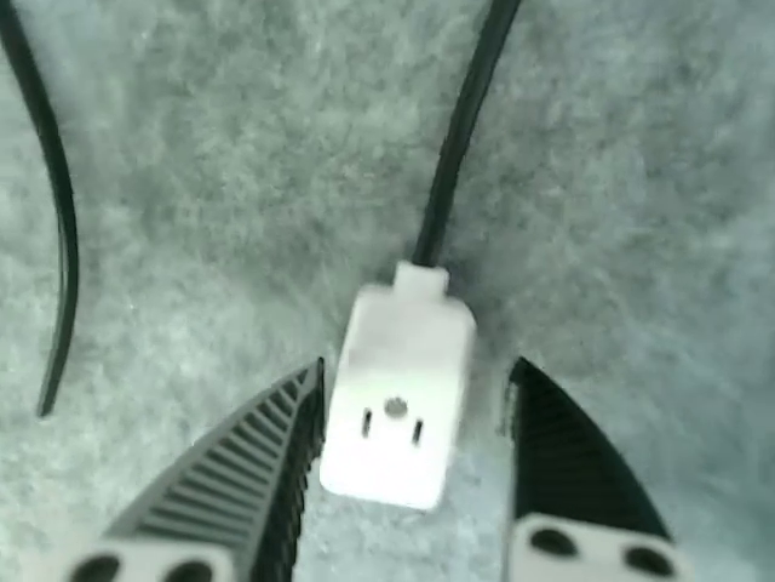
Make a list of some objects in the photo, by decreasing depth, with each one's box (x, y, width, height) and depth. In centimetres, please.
white power outlet: [320, 263, 156, 246]; 12.7 cm
black cable: [0, 0, 79, 417]; 12.7 cm
black cable: [412, 0, 109, 267]; 11.1 cm

